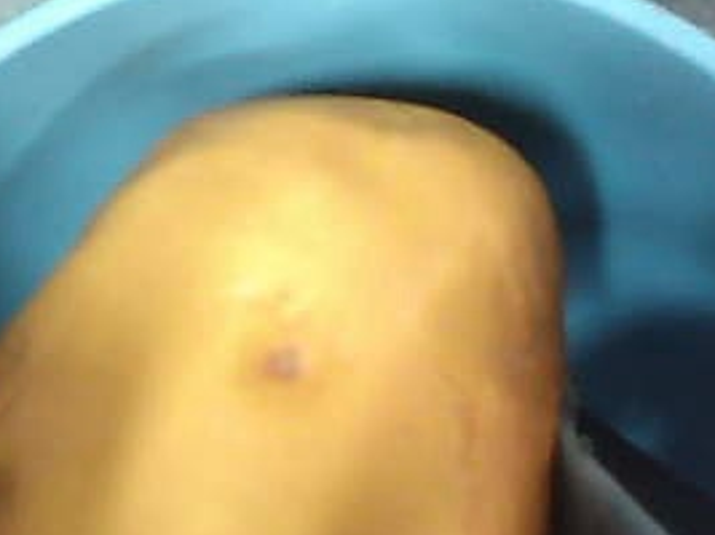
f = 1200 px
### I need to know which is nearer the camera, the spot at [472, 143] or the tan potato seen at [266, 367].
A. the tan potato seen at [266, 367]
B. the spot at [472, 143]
A

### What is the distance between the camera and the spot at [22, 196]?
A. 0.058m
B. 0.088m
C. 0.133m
C

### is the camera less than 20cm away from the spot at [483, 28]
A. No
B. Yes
B

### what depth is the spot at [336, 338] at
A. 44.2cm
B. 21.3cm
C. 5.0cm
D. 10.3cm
D

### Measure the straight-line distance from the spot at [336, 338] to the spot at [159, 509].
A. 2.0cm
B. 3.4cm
A

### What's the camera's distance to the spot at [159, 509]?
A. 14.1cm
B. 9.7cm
B

